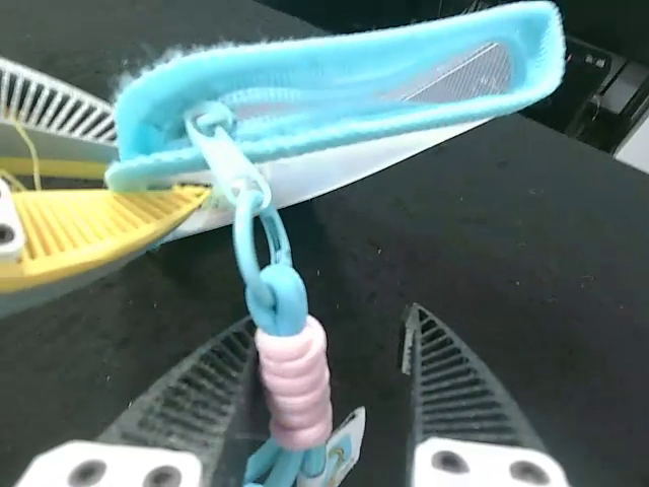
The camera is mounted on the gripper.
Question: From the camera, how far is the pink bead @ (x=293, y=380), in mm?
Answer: 110 millimeters.

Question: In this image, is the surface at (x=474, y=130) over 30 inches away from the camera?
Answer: no

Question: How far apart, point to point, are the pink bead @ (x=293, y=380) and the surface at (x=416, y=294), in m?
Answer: Looks like 0.176 meters.

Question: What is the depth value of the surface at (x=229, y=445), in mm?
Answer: 87 millimeters.

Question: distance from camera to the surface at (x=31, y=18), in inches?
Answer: The depth is 16.6 inches.

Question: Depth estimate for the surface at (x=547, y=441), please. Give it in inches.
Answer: I'd estimate 9.0 inches.

